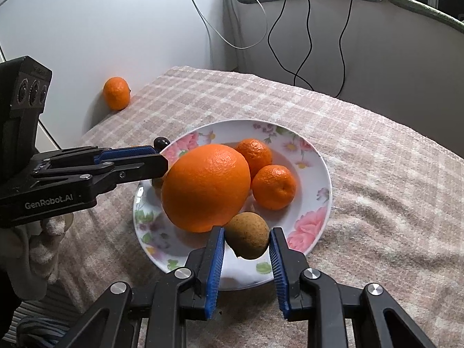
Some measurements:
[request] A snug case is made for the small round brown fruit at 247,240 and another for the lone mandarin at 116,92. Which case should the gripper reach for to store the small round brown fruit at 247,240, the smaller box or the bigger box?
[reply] the smaller box
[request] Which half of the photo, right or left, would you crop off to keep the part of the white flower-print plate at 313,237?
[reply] left
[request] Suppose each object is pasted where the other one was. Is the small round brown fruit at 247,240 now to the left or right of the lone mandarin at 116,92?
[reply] left
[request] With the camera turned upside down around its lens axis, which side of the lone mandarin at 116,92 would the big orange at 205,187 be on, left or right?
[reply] left
